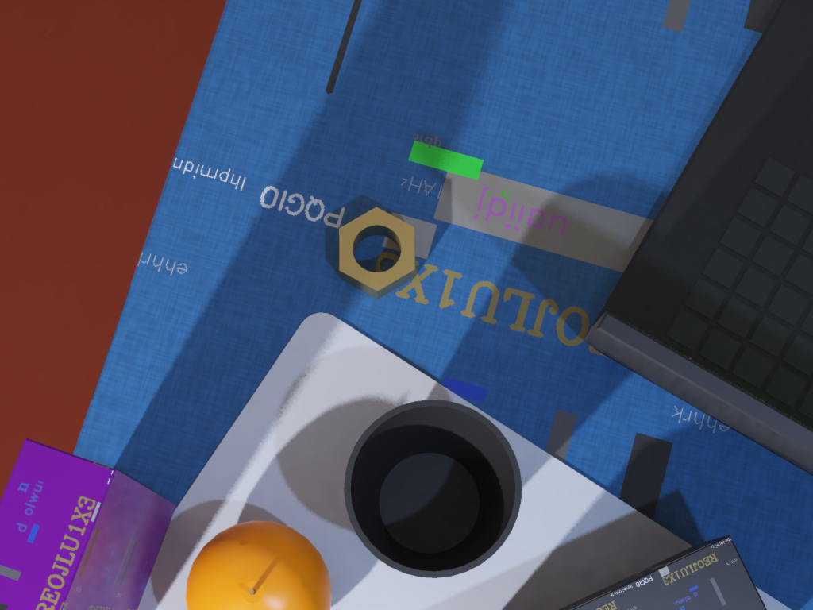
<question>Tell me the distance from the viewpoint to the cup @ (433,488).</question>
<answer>78.9cm</answer>
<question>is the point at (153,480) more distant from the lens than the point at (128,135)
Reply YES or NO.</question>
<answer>NO</answer>
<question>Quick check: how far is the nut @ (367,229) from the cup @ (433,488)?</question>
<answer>13.7cm</answer>
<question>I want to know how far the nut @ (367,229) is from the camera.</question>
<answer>80.6cm</answer>
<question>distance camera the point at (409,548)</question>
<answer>78.3cm</answer>
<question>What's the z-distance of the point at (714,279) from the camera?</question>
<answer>80.4cm</answer>
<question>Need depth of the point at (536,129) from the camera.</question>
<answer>83.4cm</answer>
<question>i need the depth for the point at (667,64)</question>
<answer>84.2cm</answer>
